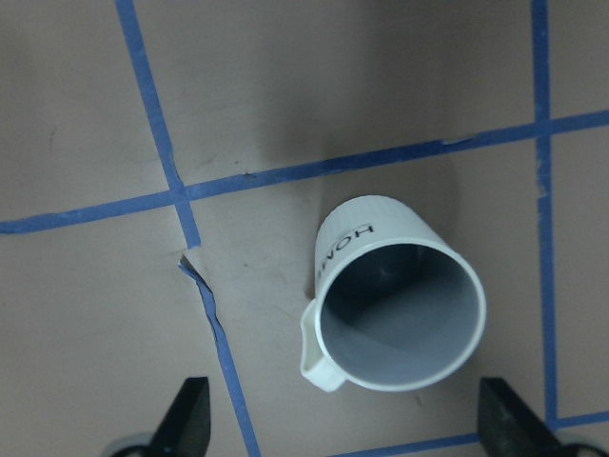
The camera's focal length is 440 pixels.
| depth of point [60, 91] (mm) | 263 |
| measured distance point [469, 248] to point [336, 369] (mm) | 128 |
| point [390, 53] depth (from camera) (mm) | 258 |
